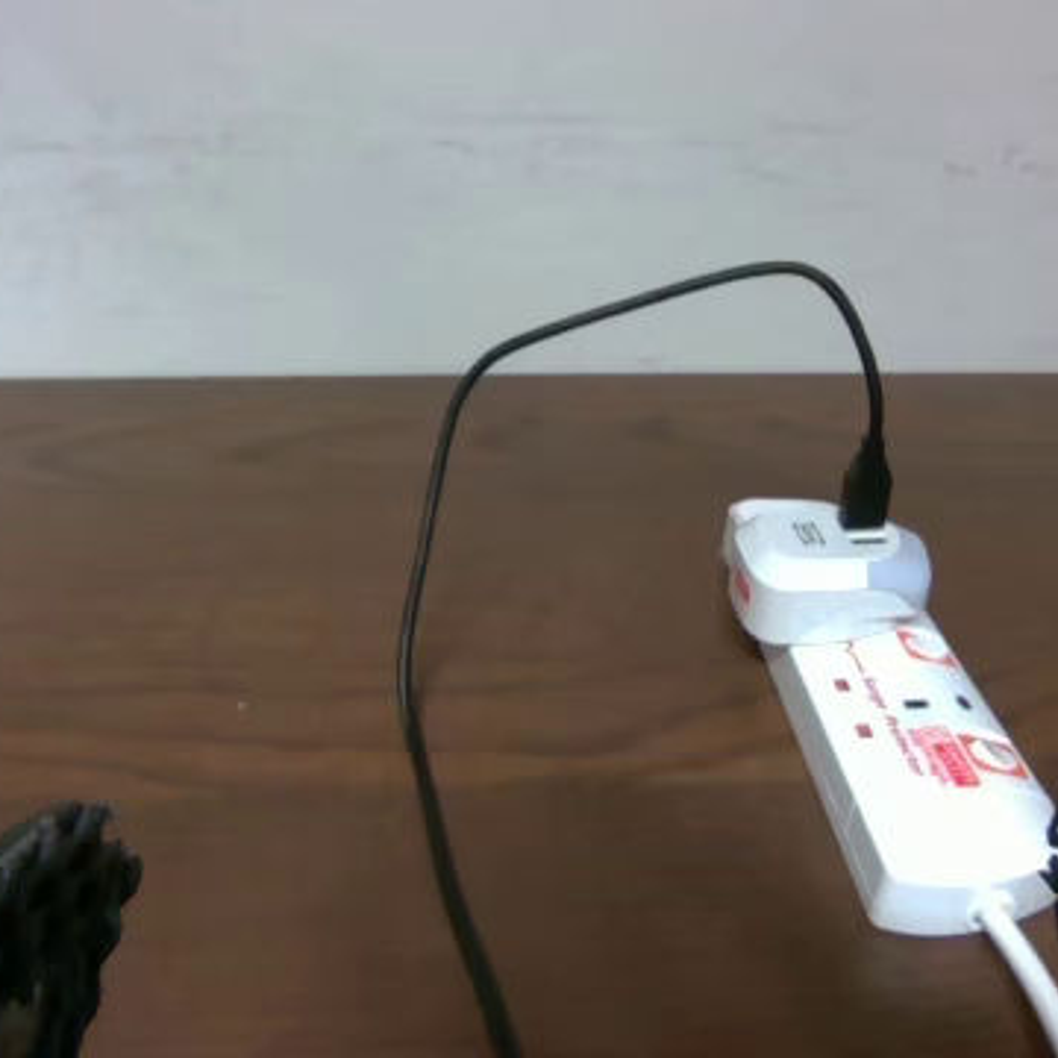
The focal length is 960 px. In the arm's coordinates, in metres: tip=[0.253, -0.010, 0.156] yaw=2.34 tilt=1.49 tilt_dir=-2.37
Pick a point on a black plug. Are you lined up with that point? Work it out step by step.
Black plug: at (871, 474)
Spot straight below the gripper: below the picture
Gap right in the picture ≈ 0.111 m
Gap up in the picture ≈ 0.242 m
Picture right, in the arm's axes = (cos(yaw), sin(yaw)) = (cos(2.34), sin(2.34)) = (-0.696, 0.718)
Picture up, in the arm's axes = (-sin(yaw), cos(yaw)) = (-0.718, -0.696)
Move = gap right · picture right + gap up · picture up = 0.111 · (-0.696, 0.718) + 0.242 · (-0.718, -0.696) = (-0.251, -0.089) m
New position = tip + move = (0.253, -0.010) + (-0.251, -0.089) = (0.002, -0.099) m
Length of the move = √((-0.251)² + (-0.089)²) = 0.266 m
Lined up (within 0.02 m)? 0.266 ≥ 0.02, so no
